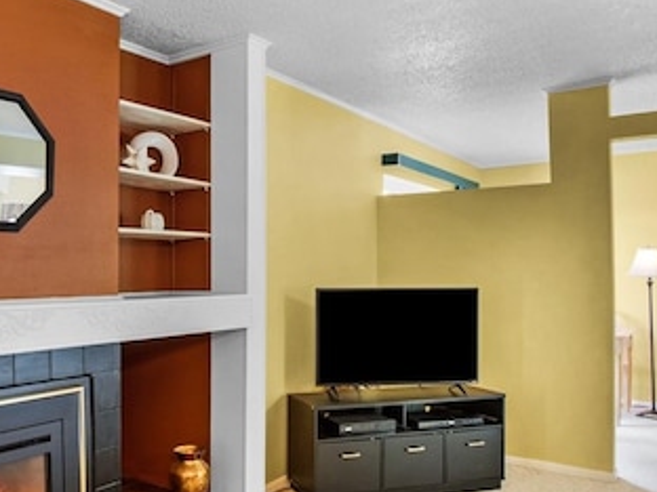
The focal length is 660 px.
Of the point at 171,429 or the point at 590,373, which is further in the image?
the point at 590,373

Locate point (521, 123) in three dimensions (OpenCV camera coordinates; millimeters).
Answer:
(1535, -999, 5719)

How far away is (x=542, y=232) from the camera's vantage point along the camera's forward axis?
4654 millimetres

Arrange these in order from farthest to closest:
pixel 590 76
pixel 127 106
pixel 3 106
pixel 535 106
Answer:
pixel 535 106 > pixel 590 76 > pixel 127 106 > pixel 3 106

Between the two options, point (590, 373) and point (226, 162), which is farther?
point (590, 373)

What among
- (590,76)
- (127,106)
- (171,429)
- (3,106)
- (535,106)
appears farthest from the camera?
(535,106)

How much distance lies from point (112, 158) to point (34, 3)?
706 mm

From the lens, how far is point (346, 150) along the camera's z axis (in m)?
4.82

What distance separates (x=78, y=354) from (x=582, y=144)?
344 cm

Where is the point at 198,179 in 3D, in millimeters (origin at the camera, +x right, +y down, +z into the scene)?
(-732, -367, 3615)

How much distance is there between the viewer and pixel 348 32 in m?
3.41

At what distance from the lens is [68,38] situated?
2.71 m

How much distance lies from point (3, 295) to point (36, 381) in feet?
1.20

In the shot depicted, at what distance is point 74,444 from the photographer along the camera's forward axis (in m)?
2.56

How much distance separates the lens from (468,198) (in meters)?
4.90

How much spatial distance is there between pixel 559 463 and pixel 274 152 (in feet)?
9.05

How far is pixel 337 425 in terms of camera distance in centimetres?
379

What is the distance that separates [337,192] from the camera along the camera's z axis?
15.4ft

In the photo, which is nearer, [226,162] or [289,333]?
[226,162]

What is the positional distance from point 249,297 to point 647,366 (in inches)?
189

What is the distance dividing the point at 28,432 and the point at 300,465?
1.87m

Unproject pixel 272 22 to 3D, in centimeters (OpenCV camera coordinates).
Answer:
(-29, -108, 322)

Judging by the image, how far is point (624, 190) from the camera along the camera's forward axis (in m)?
6.79
